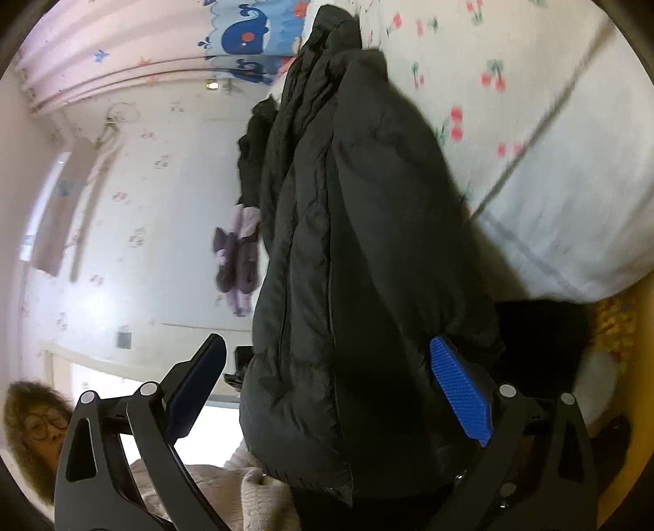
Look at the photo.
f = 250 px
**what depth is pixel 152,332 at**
Estimated at 1005 millimeters.

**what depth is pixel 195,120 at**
Estimated at 1355 millimeters.

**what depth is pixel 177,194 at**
Estimated at 1239 millimeters.

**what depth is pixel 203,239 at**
Estimated at 1217 millimeters.

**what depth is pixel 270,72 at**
Estimated at 1040 millimeters.

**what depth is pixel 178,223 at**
Estimated at 1201 millimeters.

